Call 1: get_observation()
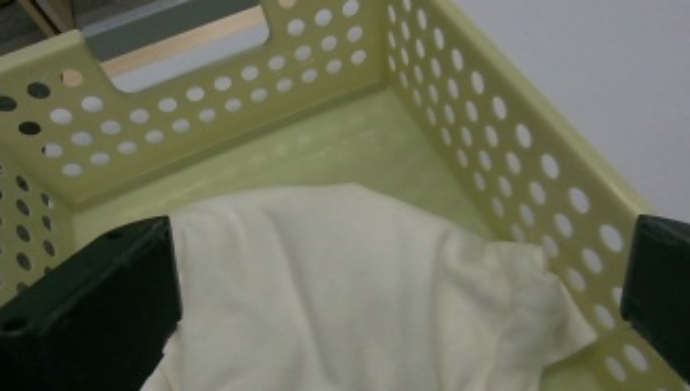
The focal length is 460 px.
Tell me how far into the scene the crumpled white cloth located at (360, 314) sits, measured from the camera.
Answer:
0.183m
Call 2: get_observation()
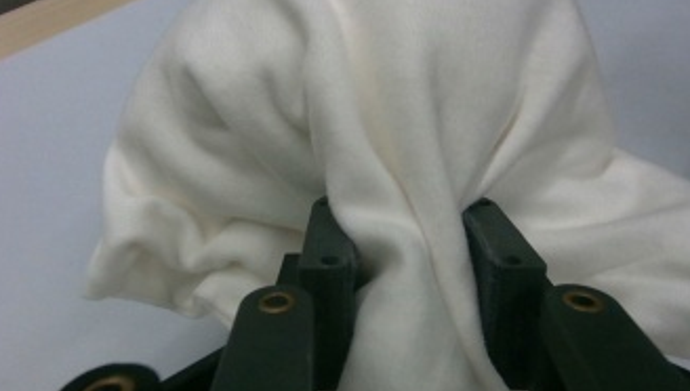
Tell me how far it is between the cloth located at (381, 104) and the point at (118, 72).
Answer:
0.246m
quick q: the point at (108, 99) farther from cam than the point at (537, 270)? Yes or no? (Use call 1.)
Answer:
yes
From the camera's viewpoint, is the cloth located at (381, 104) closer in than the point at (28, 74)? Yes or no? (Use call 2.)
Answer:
yes
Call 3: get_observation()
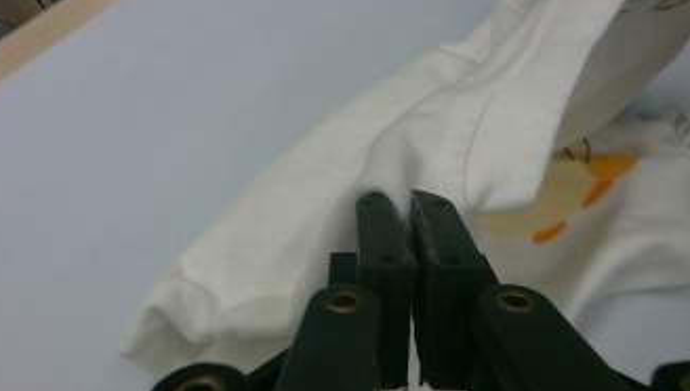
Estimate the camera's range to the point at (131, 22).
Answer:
0.356m
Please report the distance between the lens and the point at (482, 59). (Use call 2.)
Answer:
0.090m
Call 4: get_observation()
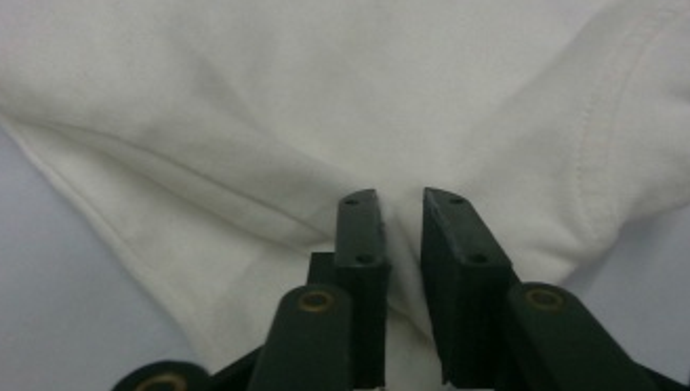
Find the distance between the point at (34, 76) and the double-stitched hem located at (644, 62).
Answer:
0.146m
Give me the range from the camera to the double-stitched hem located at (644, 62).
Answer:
0.112m
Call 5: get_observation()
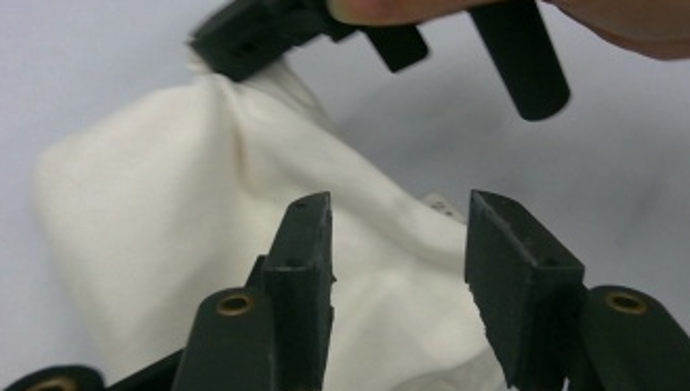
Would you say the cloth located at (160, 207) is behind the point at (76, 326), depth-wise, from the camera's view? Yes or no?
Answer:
no
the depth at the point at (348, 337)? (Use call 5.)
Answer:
0.169m
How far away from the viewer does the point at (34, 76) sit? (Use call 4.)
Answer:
0.106m
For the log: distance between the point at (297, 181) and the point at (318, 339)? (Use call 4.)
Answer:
0.052m
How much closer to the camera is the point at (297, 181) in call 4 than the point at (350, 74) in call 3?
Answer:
0.172m
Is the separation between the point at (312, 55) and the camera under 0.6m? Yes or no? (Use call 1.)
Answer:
yes
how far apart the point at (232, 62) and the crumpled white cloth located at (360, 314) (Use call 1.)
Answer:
0.141m
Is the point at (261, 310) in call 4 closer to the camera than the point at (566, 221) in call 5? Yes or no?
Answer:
yes
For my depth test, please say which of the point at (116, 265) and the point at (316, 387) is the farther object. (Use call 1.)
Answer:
the point at (316, 387)
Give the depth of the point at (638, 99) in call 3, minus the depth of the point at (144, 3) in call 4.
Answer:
0.116m
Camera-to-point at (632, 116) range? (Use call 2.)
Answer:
0.241m
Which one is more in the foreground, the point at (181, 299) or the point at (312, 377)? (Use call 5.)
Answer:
the point at (312, 377)
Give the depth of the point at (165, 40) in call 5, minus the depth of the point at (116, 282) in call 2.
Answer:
0.153m
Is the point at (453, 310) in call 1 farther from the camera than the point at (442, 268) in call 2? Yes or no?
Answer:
yes
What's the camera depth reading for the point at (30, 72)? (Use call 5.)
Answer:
0.255m
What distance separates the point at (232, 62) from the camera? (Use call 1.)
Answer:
0.234m
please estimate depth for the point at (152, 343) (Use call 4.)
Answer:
0.108m
